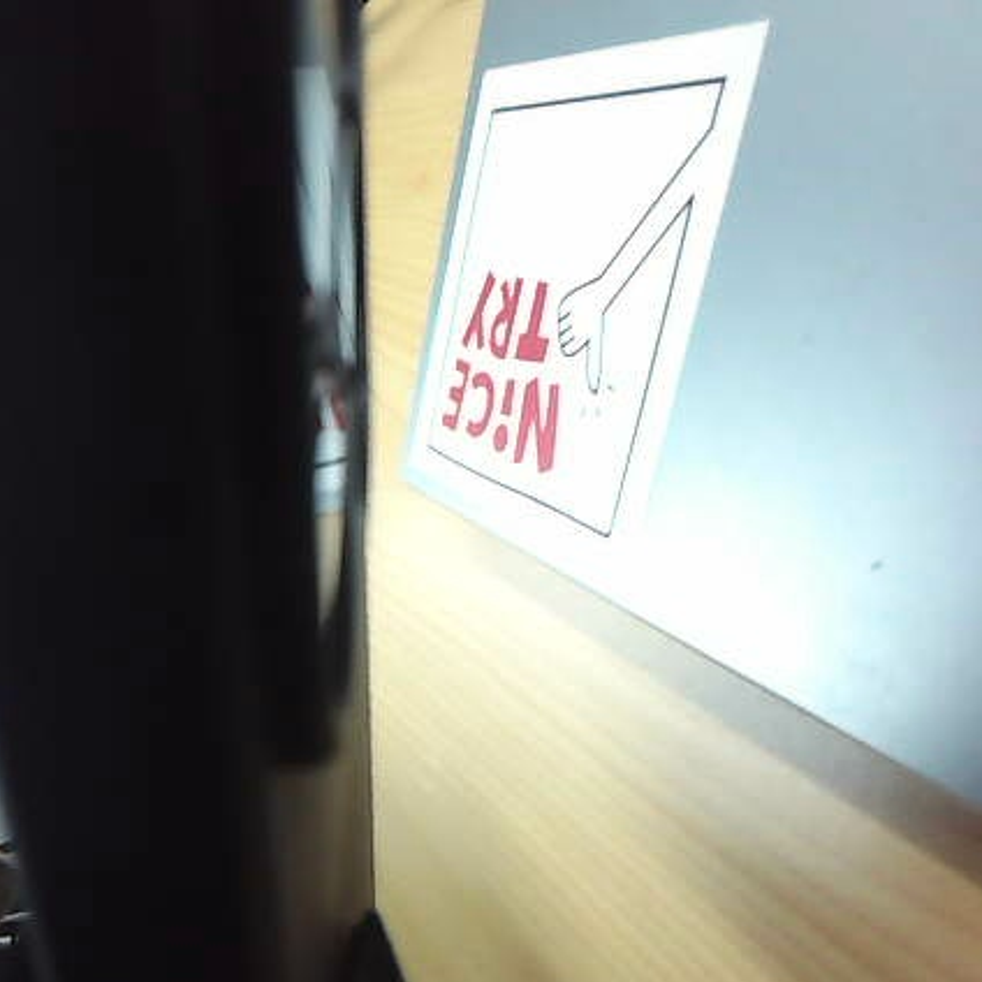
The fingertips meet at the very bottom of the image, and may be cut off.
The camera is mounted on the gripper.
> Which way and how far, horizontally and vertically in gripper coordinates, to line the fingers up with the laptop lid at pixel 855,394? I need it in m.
0.069 m right, 0.025 m up.
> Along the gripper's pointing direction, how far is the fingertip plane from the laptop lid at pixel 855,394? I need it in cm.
7.2 cm.
